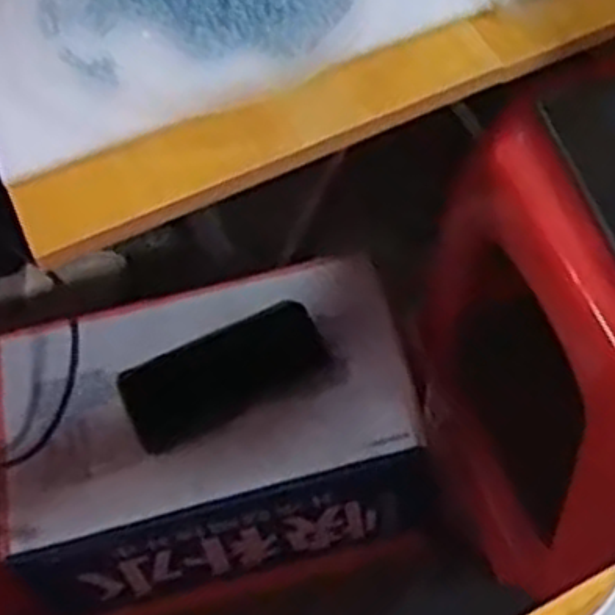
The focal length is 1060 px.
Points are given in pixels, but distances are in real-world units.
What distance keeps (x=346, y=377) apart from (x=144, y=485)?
6.88 inches

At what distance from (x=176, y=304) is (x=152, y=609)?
0.258m

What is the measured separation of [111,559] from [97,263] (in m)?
0.352

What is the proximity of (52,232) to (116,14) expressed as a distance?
0.161m

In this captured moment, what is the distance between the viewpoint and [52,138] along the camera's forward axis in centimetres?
62.5

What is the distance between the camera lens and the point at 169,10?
65.7 centimetres

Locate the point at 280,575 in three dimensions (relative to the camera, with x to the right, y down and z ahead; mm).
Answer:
(-22, 232, 953)

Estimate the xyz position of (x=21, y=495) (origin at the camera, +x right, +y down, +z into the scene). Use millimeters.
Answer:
(-210, 137, 816)

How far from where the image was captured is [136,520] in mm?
818

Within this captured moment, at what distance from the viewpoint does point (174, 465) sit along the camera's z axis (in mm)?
847

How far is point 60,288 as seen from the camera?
1078 millimetres

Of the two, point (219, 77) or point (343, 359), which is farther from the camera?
point (343, 359)

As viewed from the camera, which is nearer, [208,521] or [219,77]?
[219,77]

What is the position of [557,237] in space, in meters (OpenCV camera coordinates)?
(0.148, -0.041, 0.615)

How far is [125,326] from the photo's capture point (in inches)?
35.59

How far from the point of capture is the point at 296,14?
2.150 ft

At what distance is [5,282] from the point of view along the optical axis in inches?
41.09

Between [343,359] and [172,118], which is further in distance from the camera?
[343,359]

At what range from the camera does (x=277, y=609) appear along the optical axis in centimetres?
95.8

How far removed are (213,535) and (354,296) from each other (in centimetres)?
22.0

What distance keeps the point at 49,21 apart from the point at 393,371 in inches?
14.75
